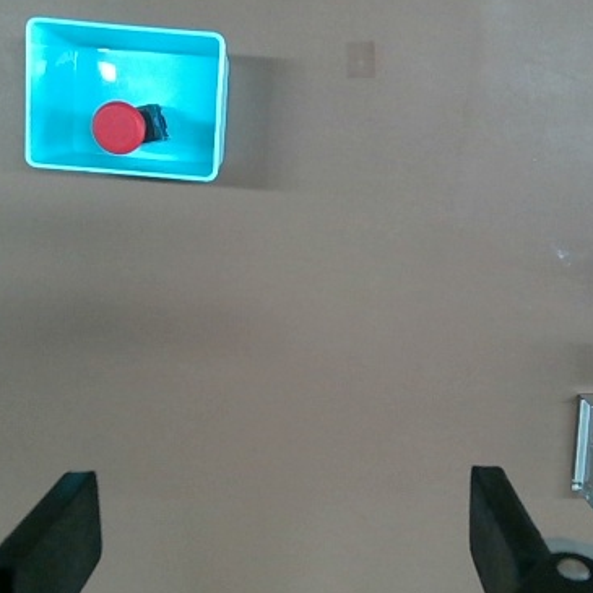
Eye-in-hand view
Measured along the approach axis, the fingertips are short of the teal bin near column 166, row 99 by 0.387 m.
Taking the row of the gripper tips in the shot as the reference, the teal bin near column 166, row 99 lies above it.
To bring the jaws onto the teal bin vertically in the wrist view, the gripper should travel 0.153 m up.
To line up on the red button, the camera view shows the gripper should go up.
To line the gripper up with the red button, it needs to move 0.144 m left.
